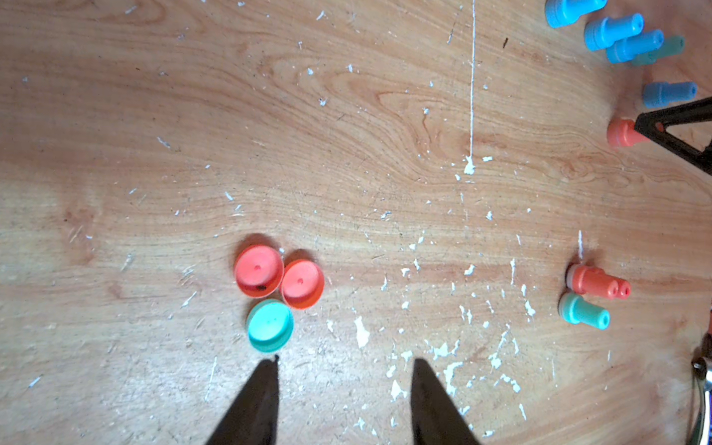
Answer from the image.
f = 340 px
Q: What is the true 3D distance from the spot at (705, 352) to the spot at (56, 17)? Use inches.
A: about 32.0 inches
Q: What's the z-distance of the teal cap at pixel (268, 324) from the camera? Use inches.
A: about 7.7 inches
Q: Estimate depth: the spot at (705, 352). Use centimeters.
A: about 55.0 centimeters
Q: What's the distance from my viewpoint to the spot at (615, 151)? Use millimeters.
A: about 373 millimeters
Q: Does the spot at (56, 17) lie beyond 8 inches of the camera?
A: no
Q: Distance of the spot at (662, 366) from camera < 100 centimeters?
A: yes
